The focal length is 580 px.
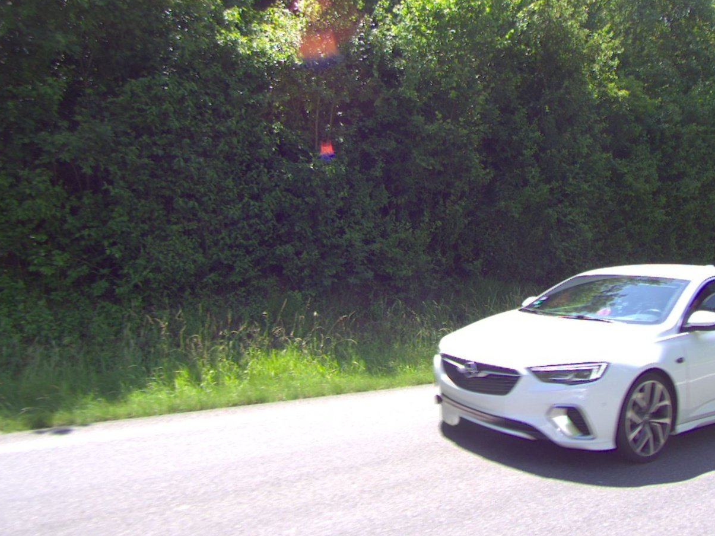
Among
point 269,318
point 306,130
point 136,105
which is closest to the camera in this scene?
point 136,105

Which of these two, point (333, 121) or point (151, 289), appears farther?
point (333, 121)

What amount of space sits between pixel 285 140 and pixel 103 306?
598 cm

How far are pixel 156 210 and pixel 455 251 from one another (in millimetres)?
7440

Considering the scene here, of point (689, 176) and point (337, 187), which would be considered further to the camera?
point (689, 176)

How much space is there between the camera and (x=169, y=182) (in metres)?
9.79

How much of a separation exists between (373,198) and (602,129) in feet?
27.2

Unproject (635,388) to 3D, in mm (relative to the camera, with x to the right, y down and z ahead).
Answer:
(2366, 989, 5095)

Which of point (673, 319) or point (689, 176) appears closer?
point (673, 319)

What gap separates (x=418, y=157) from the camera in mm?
12263

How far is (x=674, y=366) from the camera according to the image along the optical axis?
5032 mm

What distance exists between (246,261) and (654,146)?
41.8ft

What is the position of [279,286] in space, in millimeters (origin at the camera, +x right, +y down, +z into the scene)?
(-1585, 358, 11706)

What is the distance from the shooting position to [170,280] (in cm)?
1045

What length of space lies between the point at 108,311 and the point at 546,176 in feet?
35.4

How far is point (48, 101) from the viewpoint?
347 inches

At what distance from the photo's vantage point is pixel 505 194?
14347mm

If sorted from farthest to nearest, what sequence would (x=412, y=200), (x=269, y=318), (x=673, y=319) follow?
(x=412, y=200)
(x=269, y=318)
(x=673, y=319)

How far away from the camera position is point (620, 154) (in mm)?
17241

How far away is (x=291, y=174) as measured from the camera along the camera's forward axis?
10.8m

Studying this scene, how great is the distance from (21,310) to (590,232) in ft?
45.2

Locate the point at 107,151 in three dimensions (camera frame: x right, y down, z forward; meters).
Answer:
(-3.97, -1.78, 9.08)

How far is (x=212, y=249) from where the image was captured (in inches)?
412
